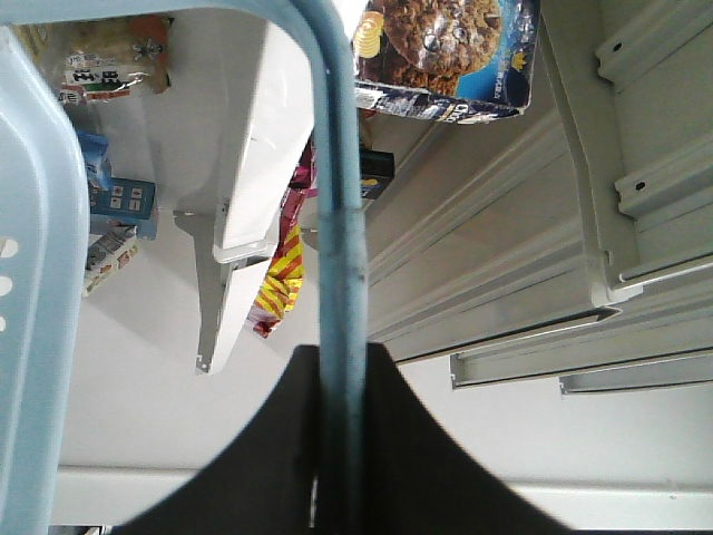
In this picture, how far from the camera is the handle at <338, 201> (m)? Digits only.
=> 0.102
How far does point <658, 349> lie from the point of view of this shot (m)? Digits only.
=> 0.777
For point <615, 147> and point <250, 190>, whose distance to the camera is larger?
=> point <615, 147>
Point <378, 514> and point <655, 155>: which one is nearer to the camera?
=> point <378, 514>
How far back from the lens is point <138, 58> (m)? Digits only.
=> 0.655
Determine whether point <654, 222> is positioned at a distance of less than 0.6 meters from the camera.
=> Yes.
